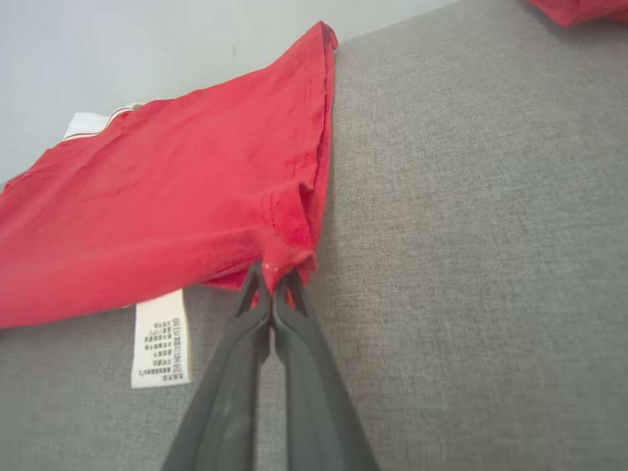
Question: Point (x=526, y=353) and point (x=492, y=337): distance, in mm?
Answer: I'd say 11 mm.

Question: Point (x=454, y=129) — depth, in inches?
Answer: Its depth is about 7.3 in.

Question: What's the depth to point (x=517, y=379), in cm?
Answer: 10.5 cm, roughly.

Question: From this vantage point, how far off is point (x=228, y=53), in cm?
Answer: I'd estimate 51.3 cm.

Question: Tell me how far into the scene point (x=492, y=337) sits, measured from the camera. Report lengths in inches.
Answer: It's roughly 4.5 in from the lens.

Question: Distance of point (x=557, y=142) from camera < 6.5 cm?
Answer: no

